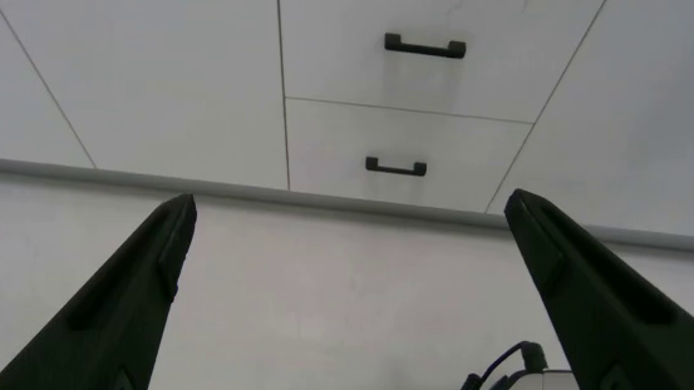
How long is the drawers please in mm? Digits only.
Answer:
347
How far does the camera sit from the drawers in mm? Digits only.
Answer:
627
